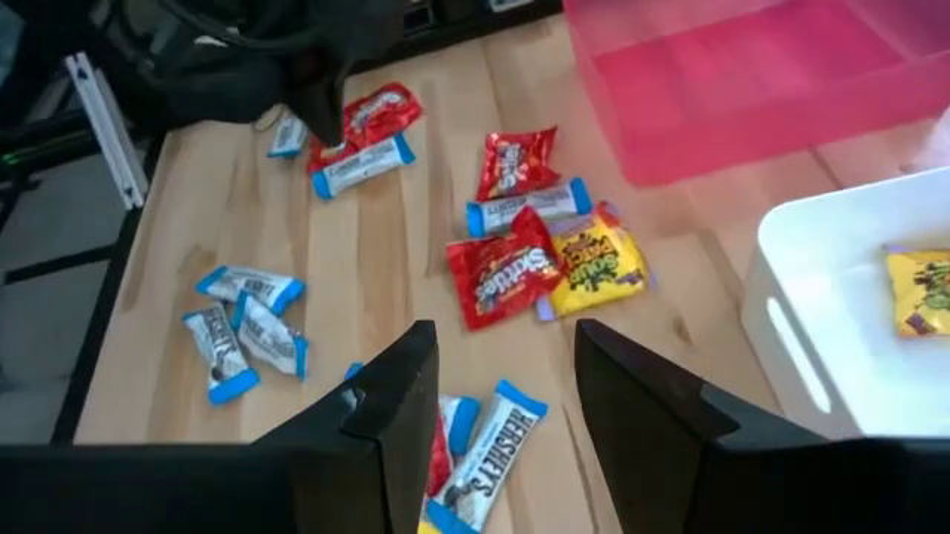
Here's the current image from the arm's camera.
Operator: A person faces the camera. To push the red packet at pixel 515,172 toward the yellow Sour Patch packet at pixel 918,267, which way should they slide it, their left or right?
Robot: left
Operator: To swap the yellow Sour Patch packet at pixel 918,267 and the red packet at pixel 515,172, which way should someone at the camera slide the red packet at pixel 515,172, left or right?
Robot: right
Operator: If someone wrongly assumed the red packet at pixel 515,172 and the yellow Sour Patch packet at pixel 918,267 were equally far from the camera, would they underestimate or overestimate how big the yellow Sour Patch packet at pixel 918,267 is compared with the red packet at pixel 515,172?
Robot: overestimate
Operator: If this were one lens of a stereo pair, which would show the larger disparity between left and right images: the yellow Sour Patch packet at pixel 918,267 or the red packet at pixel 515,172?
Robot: the yellow Sour Patch packet
